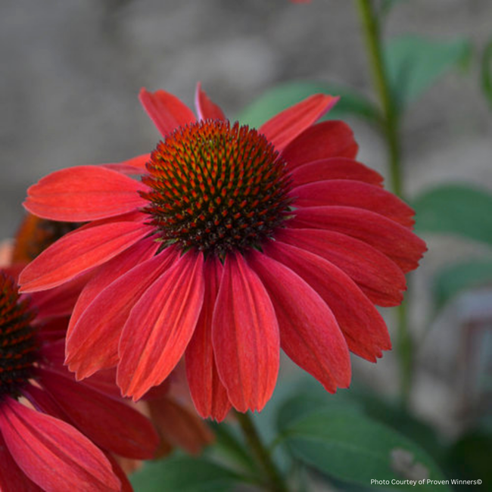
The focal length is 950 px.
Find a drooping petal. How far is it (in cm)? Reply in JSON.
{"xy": [203, 353], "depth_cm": 19.4}
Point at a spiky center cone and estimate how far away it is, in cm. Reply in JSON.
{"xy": [216, 188], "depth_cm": 21.9}
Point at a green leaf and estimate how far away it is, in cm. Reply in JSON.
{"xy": [360, 451], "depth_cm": 23.8}
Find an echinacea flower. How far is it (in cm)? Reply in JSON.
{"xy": [227, 254], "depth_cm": 21.2}
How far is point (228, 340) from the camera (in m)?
0.192
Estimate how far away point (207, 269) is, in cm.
20.9
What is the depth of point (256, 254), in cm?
21.1
